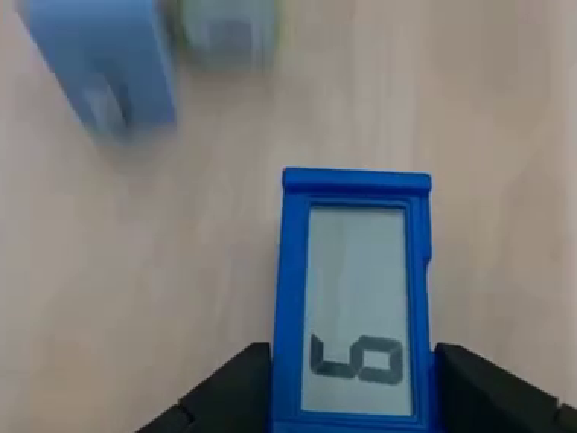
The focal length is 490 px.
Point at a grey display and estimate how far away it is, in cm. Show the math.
Pixel: (355, 307)
Edge pixels: (357, 208), (357, 412)
Size in the image = 412 - 208 = 204 px
Physical size ≈ 4.4 cm
Depth = focal length * physical size / size in the image = 490 * 4.4 / 204 = 10.6 cm
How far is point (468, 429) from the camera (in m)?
0.084
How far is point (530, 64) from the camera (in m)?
0.170
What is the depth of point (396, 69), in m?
0.166
